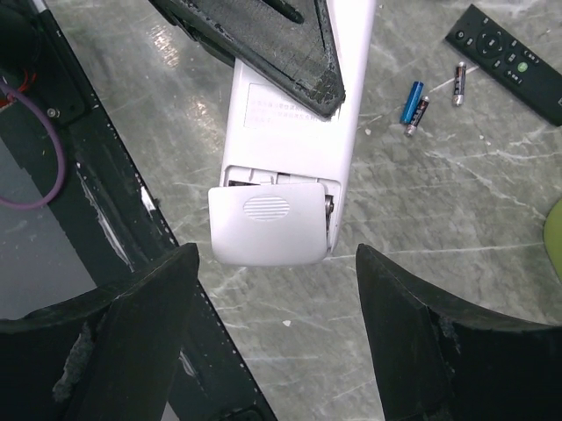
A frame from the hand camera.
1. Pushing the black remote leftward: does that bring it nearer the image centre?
Yes.
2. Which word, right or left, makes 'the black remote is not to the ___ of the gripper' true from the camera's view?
Left.
